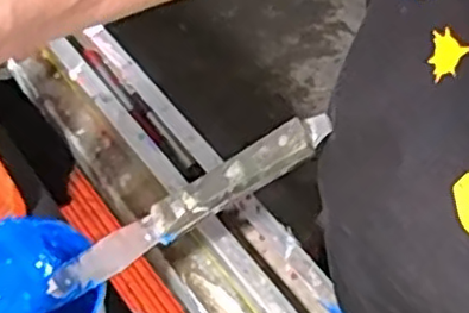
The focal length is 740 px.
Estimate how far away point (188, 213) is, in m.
0.448
